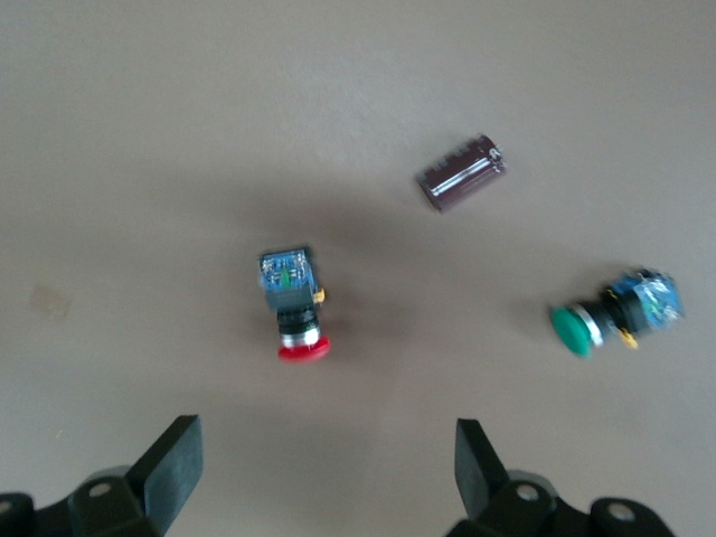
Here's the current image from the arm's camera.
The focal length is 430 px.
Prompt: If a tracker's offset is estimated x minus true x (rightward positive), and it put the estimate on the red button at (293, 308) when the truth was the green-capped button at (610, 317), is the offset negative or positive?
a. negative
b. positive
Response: a

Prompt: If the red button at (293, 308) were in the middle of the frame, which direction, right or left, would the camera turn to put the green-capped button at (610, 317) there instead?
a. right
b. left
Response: a

